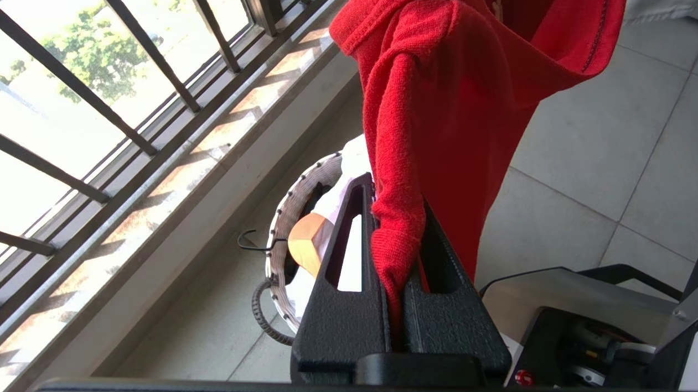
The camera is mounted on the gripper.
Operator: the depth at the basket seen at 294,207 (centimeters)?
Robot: 69.6 centimeters
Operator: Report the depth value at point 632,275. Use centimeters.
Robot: 69.1 centimeters
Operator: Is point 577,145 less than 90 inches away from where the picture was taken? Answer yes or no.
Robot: yes
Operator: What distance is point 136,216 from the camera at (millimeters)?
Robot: 753 millimeters
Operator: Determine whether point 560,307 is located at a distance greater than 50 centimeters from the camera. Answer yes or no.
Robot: yes
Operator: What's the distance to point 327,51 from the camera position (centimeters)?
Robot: 91.4 centimeters
